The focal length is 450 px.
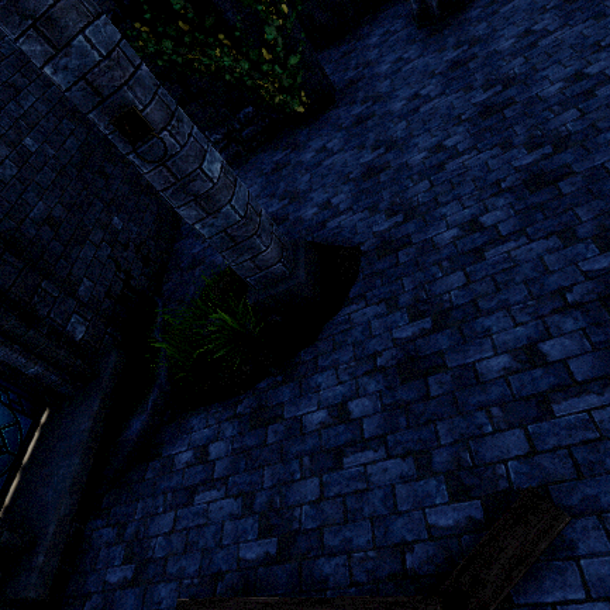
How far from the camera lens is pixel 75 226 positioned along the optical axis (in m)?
5.88

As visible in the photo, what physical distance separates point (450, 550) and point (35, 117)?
6.84m

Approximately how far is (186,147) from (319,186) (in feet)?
9.79

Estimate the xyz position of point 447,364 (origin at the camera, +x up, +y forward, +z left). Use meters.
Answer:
(-0.45, 3.55, -1.09)

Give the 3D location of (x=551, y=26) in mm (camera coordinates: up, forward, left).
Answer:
(3446, 5547, -3028)

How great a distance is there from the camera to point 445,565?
2.76 m

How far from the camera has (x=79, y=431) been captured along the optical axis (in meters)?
4.59

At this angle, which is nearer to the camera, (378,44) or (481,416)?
(481,416)

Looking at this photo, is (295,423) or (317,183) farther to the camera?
(317,183)

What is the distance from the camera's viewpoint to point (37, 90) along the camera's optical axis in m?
6.13

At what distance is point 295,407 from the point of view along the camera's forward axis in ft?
13.4

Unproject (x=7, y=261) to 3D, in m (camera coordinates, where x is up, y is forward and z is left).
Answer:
(0.48, 4.77, 3.25)

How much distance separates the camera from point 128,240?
6.72 m

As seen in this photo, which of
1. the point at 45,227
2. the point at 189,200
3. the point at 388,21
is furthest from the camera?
the point at 388,21

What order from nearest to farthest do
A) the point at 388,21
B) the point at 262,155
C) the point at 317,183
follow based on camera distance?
the point at 317,183 < the point at 262,155 < the point at 388,21

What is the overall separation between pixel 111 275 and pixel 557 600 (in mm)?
5782

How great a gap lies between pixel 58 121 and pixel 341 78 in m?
4.89

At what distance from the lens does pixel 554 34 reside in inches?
213

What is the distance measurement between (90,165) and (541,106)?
5972 mm

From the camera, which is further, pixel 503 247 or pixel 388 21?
pixel 388 21

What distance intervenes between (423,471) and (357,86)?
657 centimetres

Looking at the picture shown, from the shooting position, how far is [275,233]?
4423 millimetres

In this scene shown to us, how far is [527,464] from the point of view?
2.85 metres
